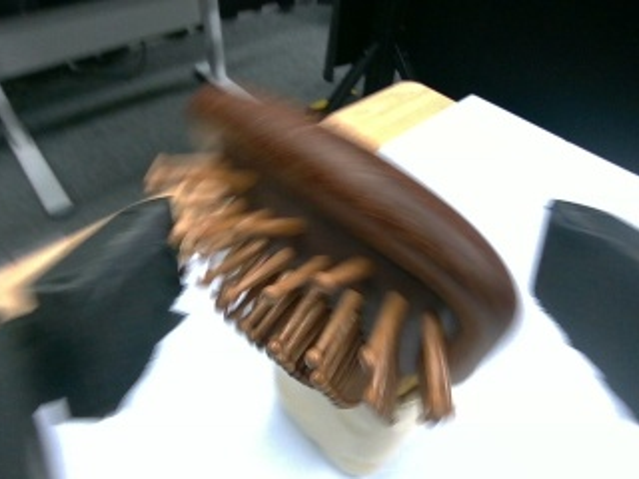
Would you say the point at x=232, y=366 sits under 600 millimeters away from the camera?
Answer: Yes
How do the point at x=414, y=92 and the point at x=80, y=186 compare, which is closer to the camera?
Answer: The point at x=414, y=92
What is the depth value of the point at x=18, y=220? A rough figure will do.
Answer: ~1237 millimeters
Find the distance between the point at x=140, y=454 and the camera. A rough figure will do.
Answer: ~248 millimeters
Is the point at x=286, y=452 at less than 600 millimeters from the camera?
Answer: Yes
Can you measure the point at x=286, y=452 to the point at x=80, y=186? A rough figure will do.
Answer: ~1338 millimeters
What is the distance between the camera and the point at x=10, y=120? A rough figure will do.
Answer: ~1314 millimeters
